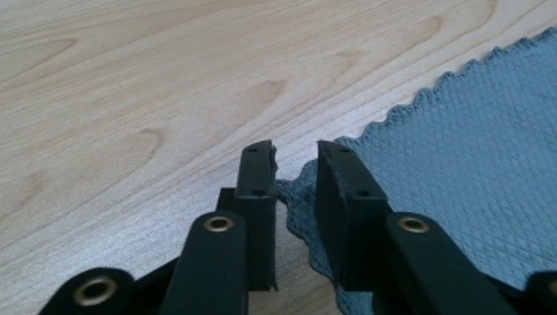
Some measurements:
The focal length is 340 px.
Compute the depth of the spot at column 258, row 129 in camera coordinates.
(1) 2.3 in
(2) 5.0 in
(2)
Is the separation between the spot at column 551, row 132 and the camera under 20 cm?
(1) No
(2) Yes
(2)
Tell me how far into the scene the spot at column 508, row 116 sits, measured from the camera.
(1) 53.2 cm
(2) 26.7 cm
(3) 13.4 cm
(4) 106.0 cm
(3)
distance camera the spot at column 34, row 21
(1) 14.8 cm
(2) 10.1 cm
(1)
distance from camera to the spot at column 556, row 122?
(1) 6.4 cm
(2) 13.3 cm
(2)
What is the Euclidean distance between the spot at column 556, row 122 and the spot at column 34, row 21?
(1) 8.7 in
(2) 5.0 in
(1)
